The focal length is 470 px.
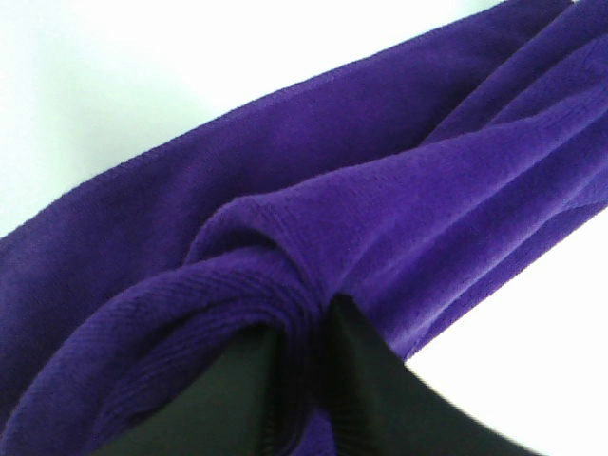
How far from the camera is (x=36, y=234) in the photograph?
0.161 metres

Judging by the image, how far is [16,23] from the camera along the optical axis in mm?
181

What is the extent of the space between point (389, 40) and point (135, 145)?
4.95 inches

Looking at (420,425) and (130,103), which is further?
(130,103)

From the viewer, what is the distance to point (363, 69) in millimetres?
216

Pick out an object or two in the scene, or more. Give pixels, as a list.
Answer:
- towel [380, 190]

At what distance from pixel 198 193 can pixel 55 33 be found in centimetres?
8.4

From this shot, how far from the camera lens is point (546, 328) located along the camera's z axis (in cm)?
21.6

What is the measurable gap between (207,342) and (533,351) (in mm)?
172

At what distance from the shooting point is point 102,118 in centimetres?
18.1

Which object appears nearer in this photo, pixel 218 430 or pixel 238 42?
pixel 218 430

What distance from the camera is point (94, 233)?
0.549ft

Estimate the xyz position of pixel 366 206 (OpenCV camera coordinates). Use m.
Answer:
(0.016, 0.000, 0.119)

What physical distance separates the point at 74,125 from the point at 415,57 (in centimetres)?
15.3

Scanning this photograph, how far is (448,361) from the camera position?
7.87 inches

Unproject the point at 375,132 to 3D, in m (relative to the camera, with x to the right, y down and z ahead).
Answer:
(0.033, -0.033, 0.209)

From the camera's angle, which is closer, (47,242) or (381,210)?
(381,210)

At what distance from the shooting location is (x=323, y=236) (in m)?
0.110
